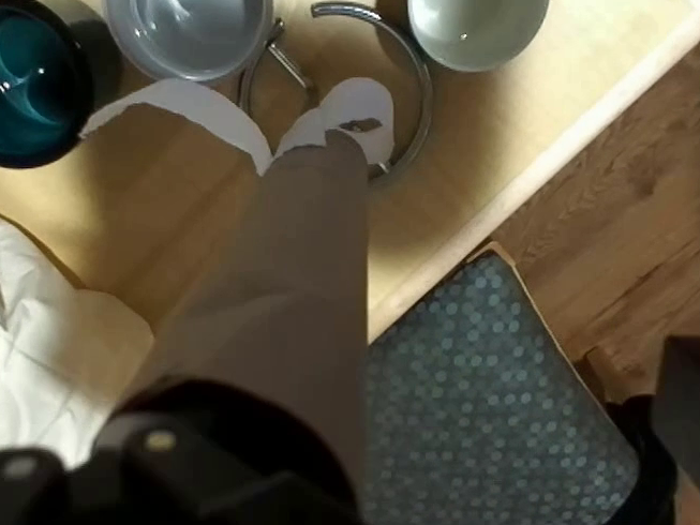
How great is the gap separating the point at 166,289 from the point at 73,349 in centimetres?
9.4

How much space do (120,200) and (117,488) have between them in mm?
476

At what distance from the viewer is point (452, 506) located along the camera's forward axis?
1.028 metres

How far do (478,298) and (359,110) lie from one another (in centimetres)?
45.8

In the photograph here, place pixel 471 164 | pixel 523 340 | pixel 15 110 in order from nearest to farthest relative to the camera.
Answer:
pixel 15 110 < pixel 471 164 < pixel 523 340

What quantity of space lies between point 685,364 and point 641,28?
43.6 cm

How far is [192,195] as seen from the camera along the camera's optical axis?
560mm

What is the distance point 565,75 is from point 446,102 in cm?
8.0

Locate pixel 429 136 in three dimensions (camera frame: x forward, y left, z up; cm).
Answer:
(55.1, -5.4, 8.7)

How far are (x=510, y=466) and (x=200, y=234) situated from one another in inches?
23.70

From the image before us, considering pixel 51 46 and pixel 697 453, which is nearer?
pixel 697 453

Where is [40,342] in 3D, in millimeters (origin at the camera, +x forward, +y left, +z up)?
(497, 201, -52)

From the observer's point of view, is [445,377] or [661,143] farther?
[661,143]

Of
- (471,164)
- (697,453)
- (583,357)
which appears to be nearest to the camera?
(697,453)

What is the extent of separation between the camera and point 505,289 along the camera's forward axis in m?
0.926

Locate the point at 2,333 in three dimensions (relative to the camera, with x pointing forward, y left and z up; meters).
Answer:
(0.487, 0.222, -0.046)

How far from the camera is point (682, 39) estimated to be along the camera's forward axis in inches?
21.18

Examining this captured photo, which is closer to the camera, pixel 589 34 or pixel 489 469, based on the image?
pixel 589 34

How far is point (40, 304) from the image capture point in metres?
0.503

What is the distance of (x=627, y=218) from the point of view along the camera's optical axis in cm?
138.6

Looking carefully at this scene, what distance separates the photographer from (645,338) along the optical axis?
4.843ft

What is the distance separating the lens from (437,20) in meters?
0.477

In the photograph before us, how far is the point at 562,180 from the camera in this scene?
1359 mm
